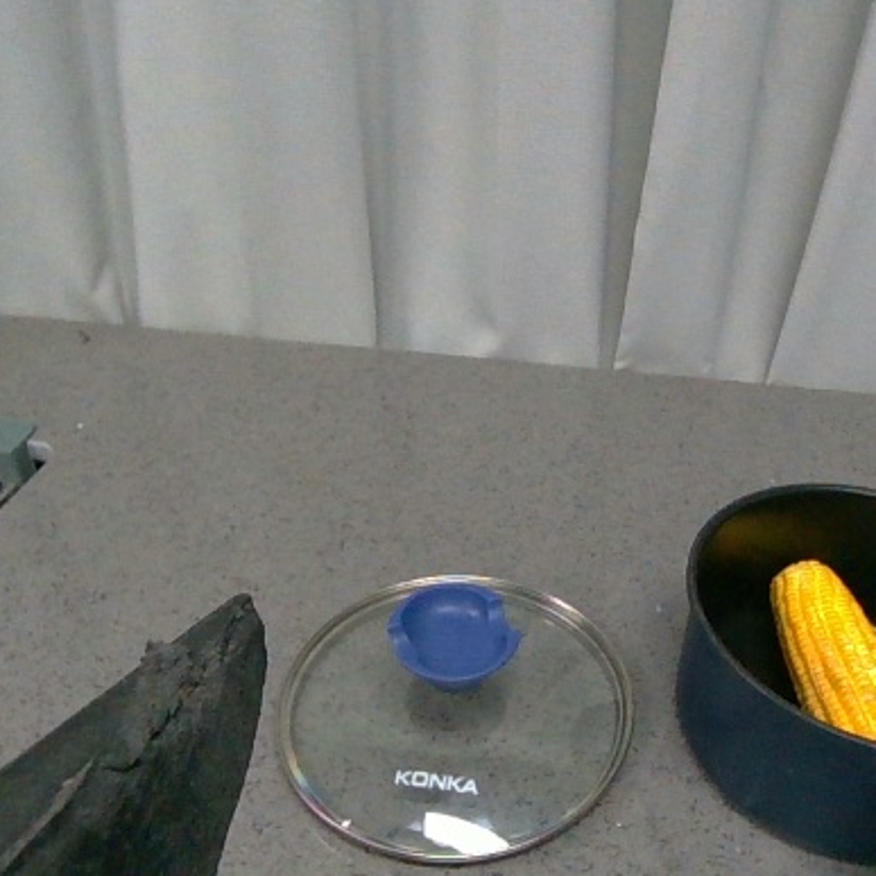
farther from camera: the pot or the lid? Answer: The farther one is the lid.
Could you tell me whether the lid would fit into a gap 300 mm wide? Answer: yes
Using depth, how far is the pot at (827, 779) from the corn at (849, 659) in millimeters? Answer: Around 65 mm.
